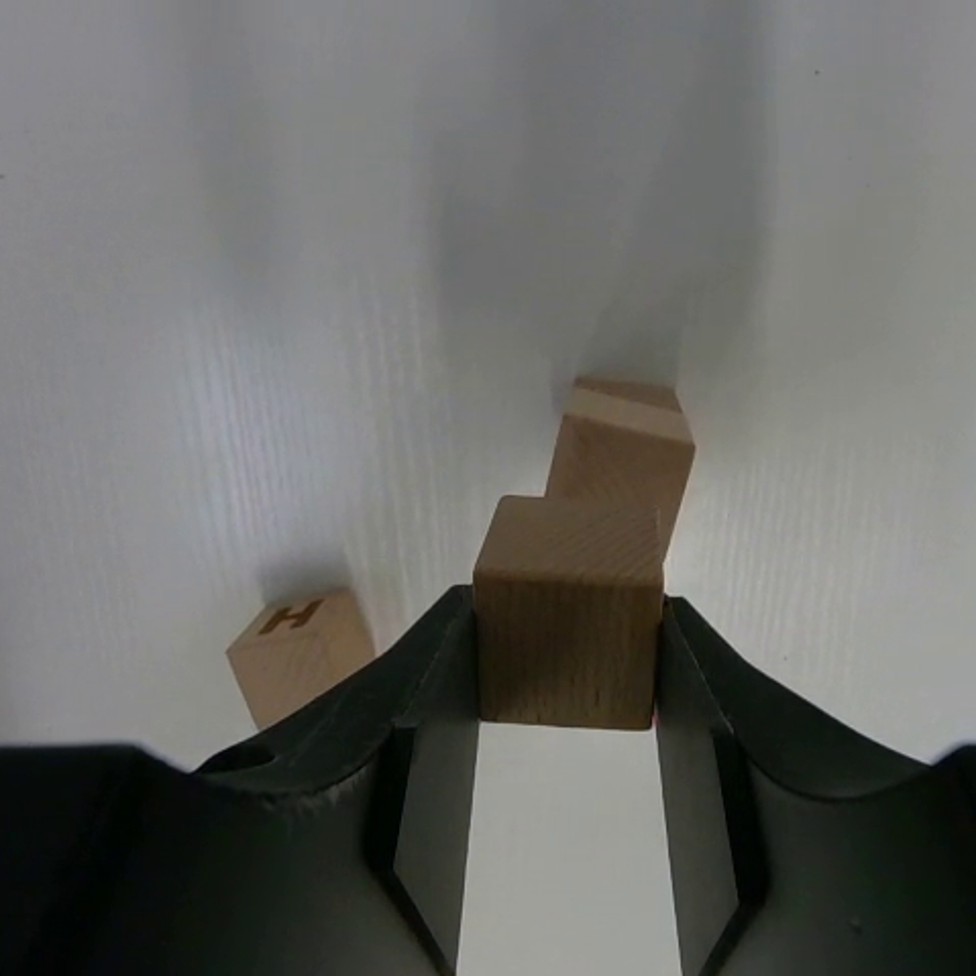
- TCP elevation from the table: 93mm
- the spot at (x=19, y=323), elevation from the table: 0mm
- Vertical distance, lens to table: 226mm
